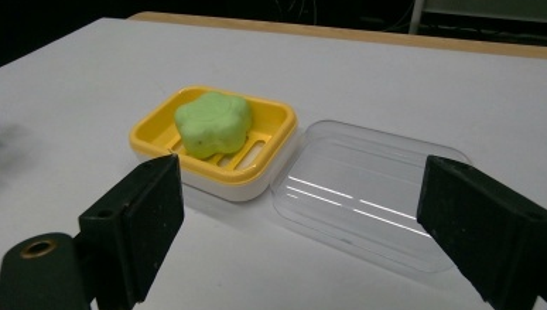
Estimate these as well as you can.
Give me the range from the camera to the spot at pixel (x=274, y=238). [centimeters] Reply in plain English.
I'd estimate 21.4 centimetres.
From this vantage point, how far off is the spot at pixel (x=362, y=115)? [centimeters] Reply in plain English.
I'd say 30.1 centimetres.
I need to know if the spot at pixel (x=431, y=4) is closer than 330 centimetres to the camera.
yes
Estimate how far from the lens the spot at pixel (x=419, y=159) is. [centimeters] Reply in plain English.
Its depth is about 25.0 centimetres.
